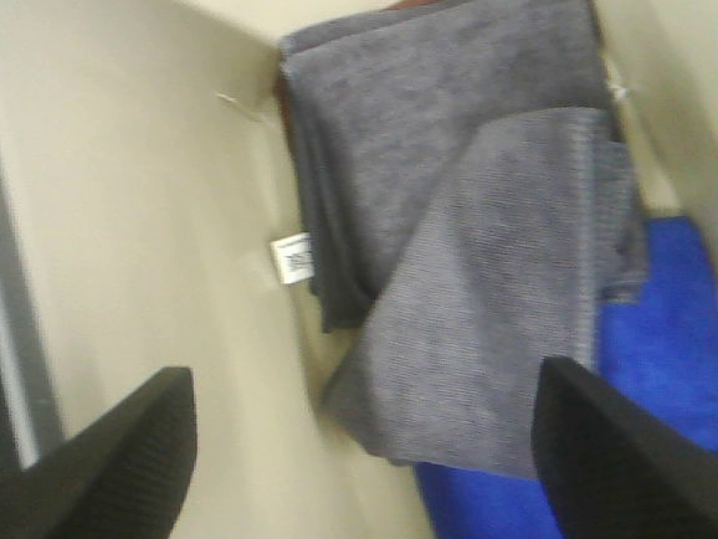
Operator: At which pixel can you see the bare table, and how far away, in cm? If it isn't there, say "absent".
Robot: absent
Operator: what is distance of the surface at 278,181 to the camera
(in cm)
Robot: 37.6 cm
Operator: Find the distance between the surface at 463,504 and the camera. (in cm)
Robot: 33.0 cm
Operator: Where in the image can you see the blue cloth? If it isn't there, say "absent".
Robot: 657,380
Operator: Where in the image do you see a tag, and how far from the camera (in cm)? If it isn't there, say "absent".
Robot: 292,256, 36.5 cm
